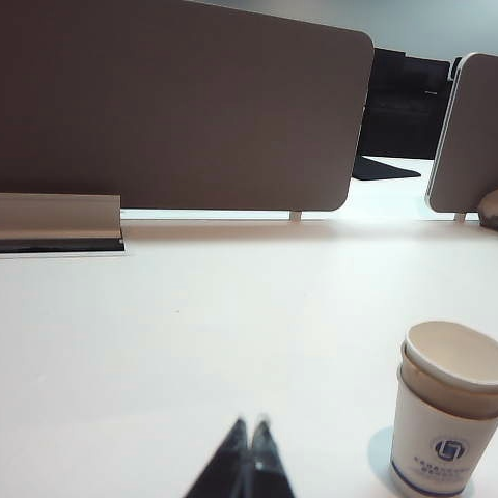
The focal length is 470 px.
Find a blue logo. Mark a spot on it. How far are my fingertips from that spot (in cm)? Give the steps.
Where the fingertips would meet: at (250, 439), depth ≈ 9.5 cm
Blue logo: at (449, 450), depth ≈ 30.4 cm
Forward = object depth − fingertip depth = 30.4 − 9.5 = 20.9 cm
Right of the fingertips ≈ 10.8 cm
Down from the fingertips ≈ 9.1 cm
Straight-line distance = √(forward² + right² + down²) = √(20.9² + 10.8² + 9.1²) = 25.2 cm
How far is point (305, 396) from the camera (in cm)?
42.4
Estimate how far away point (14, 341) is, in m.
0.443
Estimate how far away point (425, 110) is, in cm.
252.6
